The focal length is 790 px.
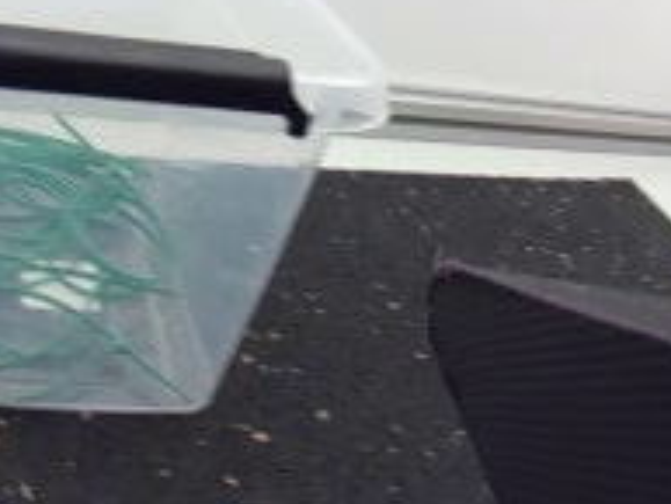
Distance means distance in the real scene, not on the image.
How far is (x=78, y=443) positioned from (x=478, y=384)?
0.848ft

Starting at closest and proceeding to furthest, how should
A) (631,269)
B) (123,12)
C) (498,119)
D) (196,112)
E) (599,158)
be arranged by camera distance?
(196,112)
(123,12)
(631,269)
(498,119)
(599,158)

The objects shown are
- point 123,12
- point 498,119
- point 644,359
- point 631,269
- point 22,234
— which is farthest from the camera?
point 498,119

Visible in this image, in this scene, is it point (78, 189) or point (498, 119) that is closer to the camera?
point (78, 189)

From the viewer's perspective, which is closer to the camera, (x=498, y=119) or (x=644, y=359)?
(x=644, y=359)

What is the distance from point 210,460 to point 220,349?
52 millimetres

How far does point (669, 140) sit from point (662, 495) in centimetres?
88.3

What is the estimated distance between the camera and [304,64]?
1.008 ft

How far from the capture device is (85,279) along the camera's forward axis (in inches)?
10.96

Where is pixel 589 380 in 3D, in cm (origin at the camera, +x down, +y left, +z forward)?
(1.4, -2.6, 7.6)

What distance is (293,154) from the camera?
0.262m

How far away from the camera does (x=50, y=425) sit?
0.321 meters

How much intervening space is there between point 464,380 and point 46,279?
0.680 feet

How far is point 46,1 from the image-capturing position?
1.466ft

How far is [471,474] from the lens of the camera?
0.370 meters

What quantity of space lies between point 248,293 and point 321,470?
9.5 cm

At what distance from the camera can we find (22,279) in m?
0.269

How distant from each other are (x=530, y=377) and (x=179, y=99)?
16.0 centimetres

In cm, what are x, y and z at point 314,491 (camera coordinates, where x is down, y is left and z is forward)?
(10.6, 0.6, 33.7)

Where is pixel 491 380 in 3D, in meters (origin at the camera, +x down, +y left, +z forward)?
(0.016, -0.020, 0.097)

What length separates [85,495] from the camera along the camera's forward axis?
11.73 inches

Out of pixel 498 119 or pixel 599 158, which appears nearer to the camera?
pixel 498 119

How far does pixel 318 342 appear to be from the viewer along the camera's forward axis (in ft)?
1.384
